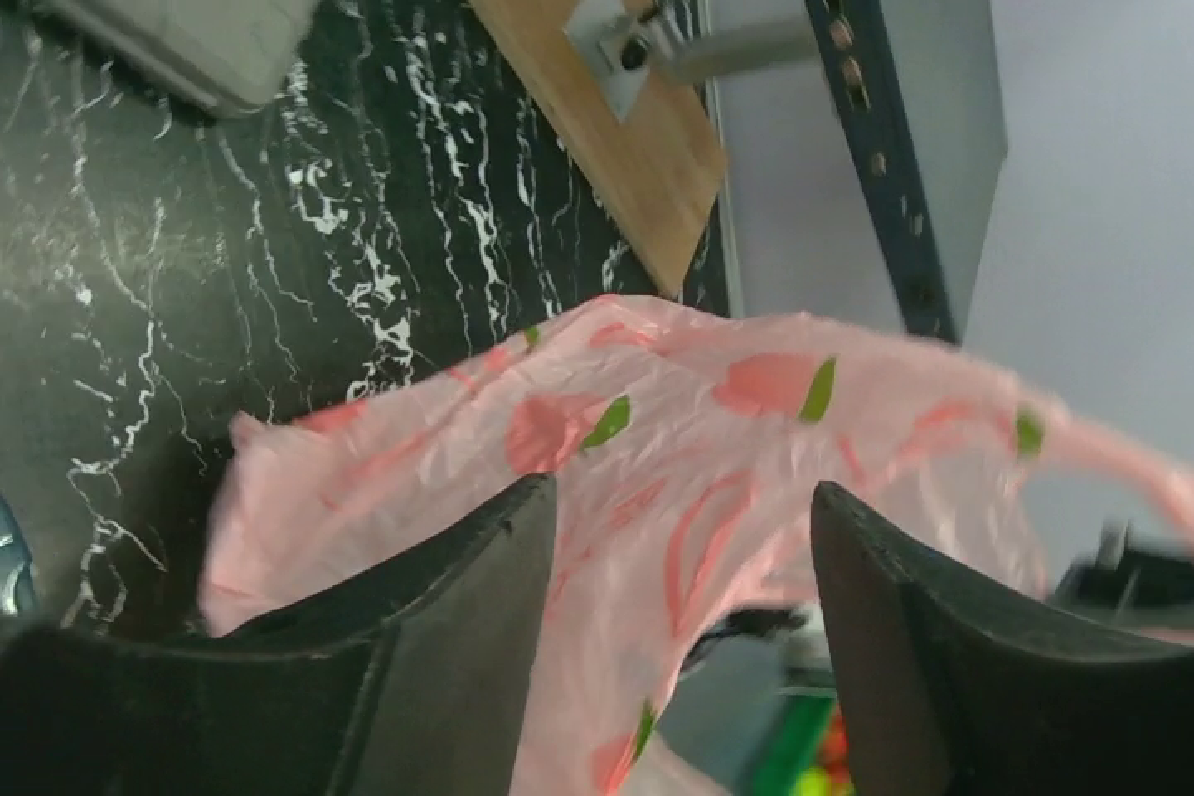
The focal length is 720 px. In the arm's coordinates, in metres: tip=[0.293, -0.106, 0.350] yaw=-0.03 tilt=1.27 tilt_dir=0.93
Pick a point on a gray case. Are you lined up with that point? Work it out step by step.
Gray case: at (213, 48)
Where the gripper would land if lowered straight down: (9, 449)
Error right in the picture ≈ 0.055 m
Error up in the picture ≈ 0.191 m
Picture right, in the arm's axes = (cos(yaw), sin(yaw)) = (cos(-0.03), sin(-0.03)) = (1.000, -0.030)
Picture up, in the arm's axes = (-sin(yaw), cos(yaw)) = (0.030, 1.000)
Move = error right × picture right + error up × picture up = 0.055 × (1.000, -0.030) + 0.191 × (0.030, 1.000) = (0.061, 0.189) m
Target = tip + move = (0.293, -0.106) + (0.061, 0.189) = (0.354, 0.083) m
Distance to move = √(0.061² + 0.189²) = 0.199 m
Lined up (within 0.02 m)? 0.199 ≥ 0.02, so no
